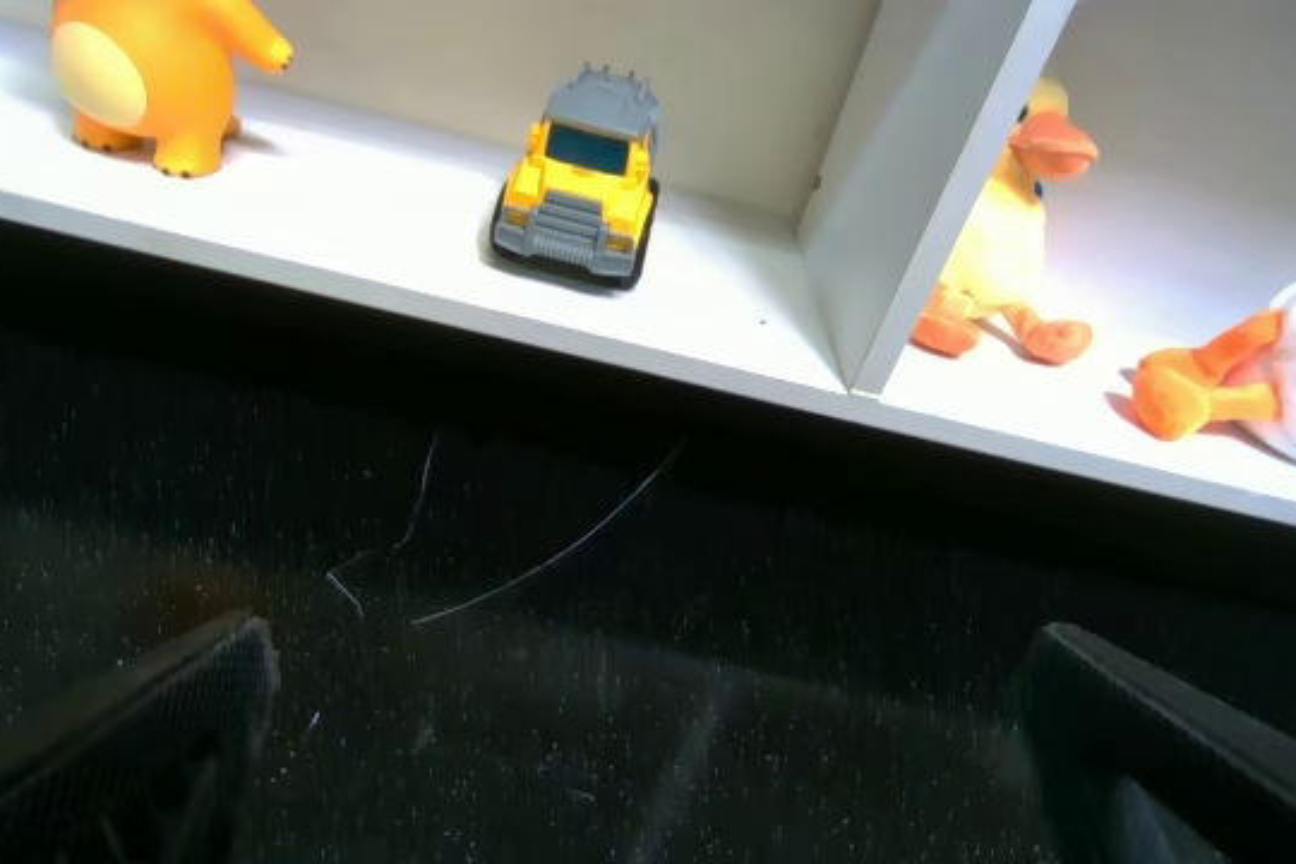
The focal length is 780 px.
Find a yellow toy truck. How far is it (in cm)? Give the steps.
Location: (582, 190)
Opposite edges: (561, 262), (617, 78)
Apparent size = sqrt((617 - 561)**2 + (262 - 78)**2) = 192 px
True size ~ 7.3 cm
Distance from the camera = focal length * true size / apparent size = 780 * 7.3 / 192 = 29.7 cm
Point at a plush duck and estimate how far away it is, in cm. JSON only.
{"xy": [992, 274], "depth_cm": 34.2}
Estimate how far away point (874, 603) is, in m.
0.346
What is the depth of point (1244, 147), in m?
0.374
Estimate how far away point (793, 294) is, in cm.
36.9
